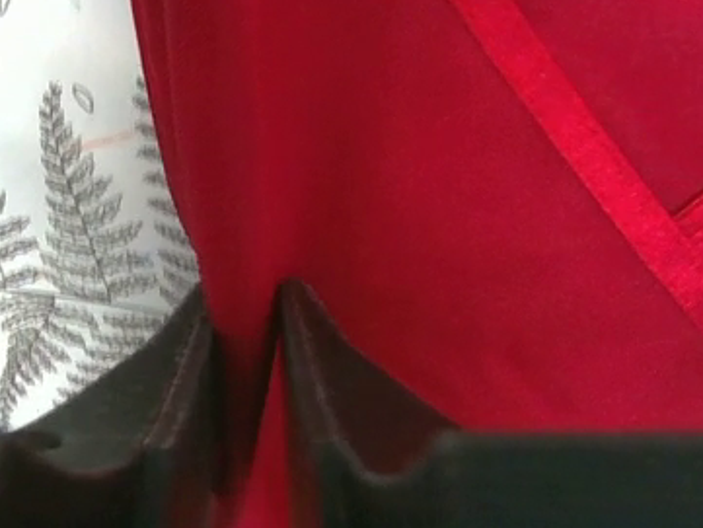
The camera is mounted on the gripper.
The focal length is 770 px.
In this image, is pixel (65, 203) over 0.087 m away from the camera?
(A) Yes (B) No
=> (A) Yes
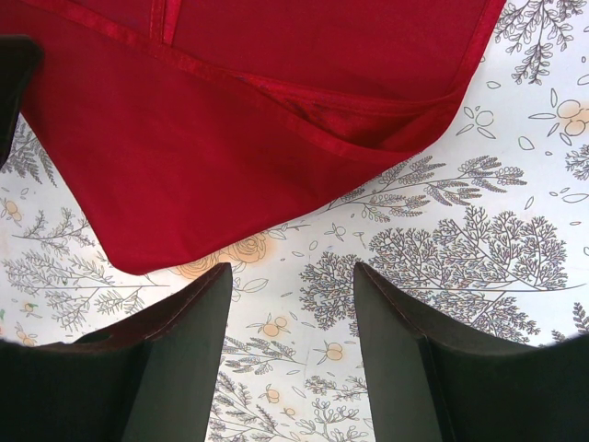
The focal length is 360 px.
In this image, is pixel (322, 18) over 0.13 m away from the camera?
(A) Yes (B) No
=> (A) Yes
